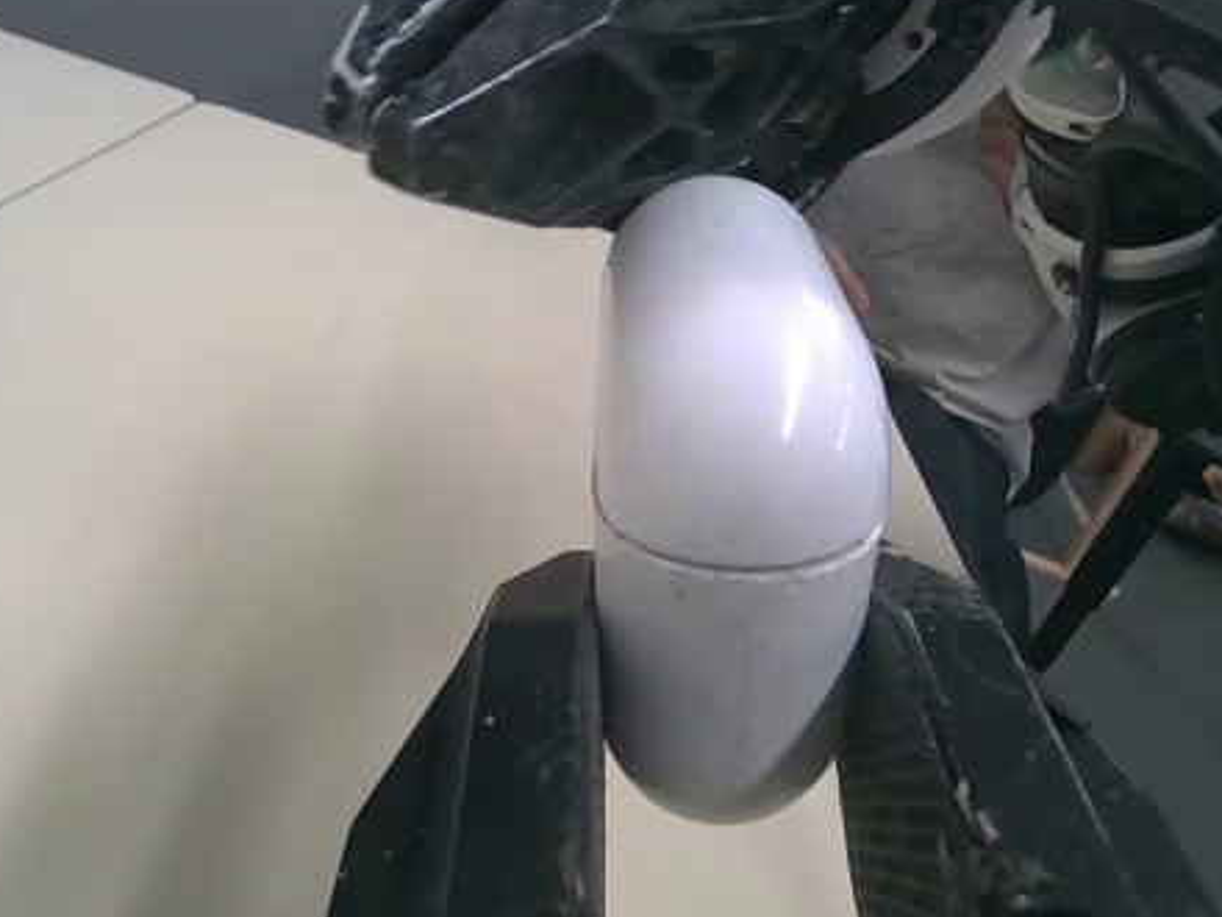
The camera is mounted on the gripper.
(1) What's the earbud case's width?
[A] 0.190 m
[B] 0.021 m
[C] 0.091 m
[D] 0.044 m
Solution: B
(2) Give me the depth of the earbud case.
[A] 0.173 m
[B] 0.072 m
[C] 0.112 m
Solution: B
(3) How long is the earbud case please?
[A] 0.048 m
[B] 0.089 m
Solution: A
